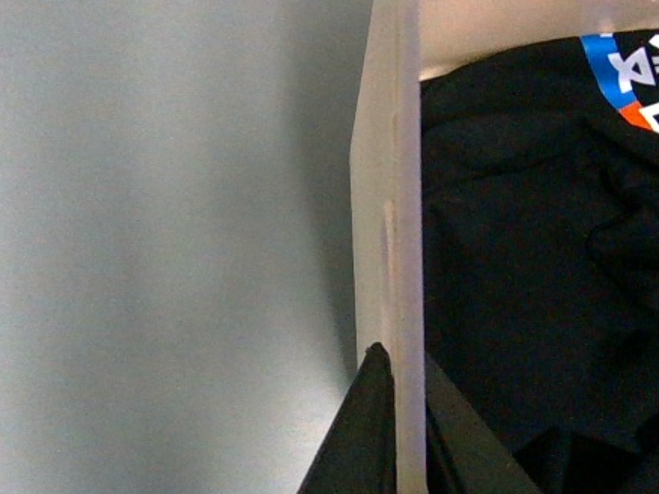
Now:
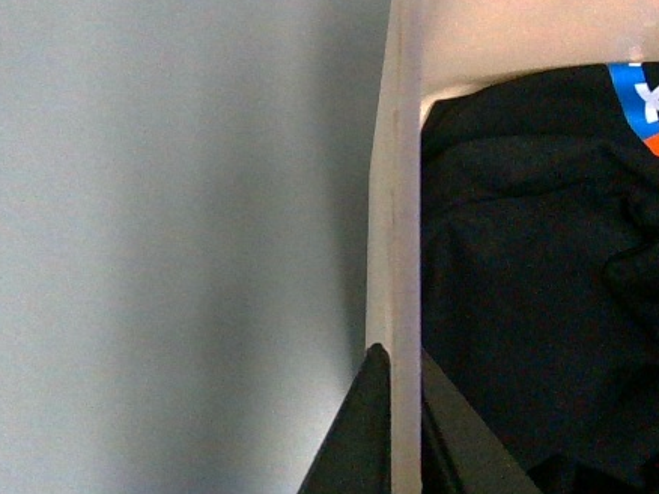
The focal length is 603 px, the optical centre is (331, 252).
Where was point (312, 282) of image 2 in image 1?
[291, 284]
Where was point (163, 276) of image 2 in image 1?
[140, 283]
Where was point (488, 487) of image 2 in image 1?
on the gripper
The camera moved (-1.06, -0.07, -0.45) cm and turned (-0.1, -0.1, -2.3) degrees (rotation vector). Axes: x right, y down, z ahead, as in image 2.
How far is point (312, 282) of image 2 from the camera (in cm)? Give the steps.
Match in image 1: (291, 284)
Lens distortion: small
With the camera's turn undone = (291, 284) rotated by (0.1, 0.1, 2.3) degrees = (291, 281)
Shift in x = 291 - 312 = -21 px
Pixels from centre = 291 - 331 = -40 px
Depth = (focal length * move right - pixels from centre * move ahead) / shift = (603 * (-1.06) - (-40) * (-0.45)) / (-21) = (-639.18 - 18) / (-21) = -657.18 / (-21) = 31.3 cm
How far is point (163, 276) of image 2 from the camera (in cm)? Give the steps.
Match in image 1: (140, 283)
Lens distortion: small
With the camera's turn undone = (140, 283) rotated by (0.1, 0.1, 2.3) degrees = (140, 274)
Shift in x = 140 - 163 = -23 px
Pixels from centre = 140 - 331 = -191 px
Depth = (focal length * move right - pixels from centre * move ahead) / shift = (603 * (-1.06) - (-191) * (-0.45)) / (-23) = (-639.18 - 85.95) / (-23) = -725.13 / (-23) = 31.5 cm
